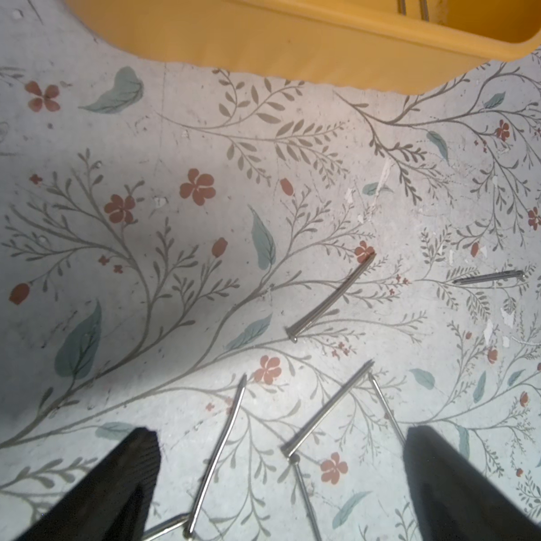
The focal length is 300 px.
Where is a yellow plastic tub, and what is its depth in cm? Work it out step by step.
Position in the image: (337, 42)
Edge pixels: (117, 47), (536, 47)
Apparent span = 536 - 117 = 419 px
True span ≈ 18.8 cm
Depth = focal length * true span / apparent span = 300 * 18.8 / 419 = 13.5 cm
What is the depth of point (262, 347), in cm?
16.1
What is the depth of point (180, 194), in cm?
14.4
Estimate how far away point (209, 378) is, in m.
0.150
